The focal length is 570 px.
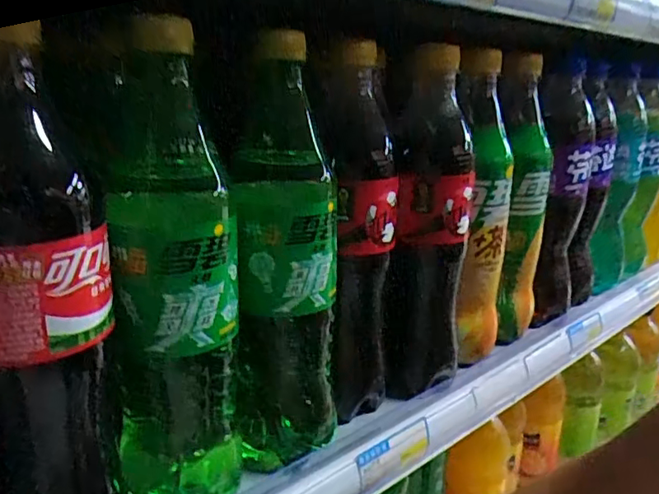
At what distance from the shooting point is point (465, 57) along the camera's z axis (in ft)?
1.19

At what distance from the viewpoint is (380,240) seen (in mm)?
348

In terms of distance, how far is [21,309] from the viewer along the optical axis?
0.20m

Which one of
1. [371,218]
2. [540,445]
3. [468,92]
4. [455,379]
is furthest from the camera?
[540,445]

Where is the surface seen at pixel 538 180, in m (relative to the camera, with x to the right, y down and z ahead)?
(0.167, -0.053, 0.458)

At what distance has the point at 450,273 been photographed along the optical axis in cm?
38.6

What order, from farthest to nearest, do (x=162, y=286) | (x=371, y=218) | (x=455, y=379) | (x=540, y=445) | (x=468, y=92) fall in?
(x=540, y=445) → (x=455, y=379) → (x=468, y=92) → (x=371, y=218) → (x=162, y=286)

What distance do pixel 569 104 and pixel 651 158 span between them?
0.18m

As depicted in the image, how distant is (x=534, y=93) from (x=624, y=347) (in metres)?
0.52

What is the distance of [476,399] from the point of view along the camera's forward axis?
0.44 meters

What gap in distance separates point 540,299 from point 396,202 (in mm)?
230

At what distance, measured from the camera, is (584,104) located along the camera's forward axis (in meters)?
0.49

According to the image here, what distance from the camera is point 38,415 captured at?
25.1 cm

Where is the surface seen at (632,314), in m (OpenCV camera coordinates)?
(0.348, 0.077, 0.658)

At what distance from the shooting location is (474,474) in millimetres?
598

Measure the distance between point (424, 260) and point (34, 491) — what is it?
9.66 inches

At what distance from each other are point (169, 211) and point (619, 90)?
1.581ft

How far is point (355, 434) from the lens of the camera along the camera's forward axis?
366 millimetres

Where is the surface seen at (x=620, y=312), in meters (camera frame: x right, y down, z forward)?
(0.319, 0.072, 0.627)

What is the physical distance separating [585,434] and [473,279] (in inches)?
18.74

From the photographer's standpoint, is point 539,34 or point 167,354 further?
point 539,34

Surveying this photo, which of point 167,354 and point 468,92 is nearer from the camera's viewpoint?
point 167,354

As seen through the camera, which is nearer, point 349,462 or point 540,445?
point 349,462
